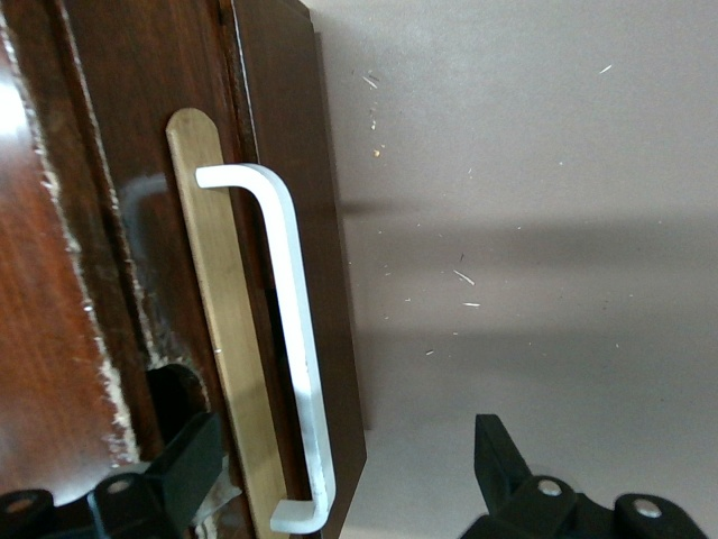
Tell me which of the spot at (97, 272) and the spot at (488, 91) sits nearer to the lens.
spot at (97, 272)

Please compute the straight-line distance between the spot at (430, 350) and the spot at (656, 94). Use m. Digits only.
0.213

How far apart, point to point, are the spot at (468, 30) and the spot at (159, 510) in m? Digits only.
0.278

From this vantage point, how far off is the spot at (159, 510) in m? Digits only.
0.094

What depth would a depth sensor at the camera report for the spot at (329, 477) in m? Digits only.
0.197

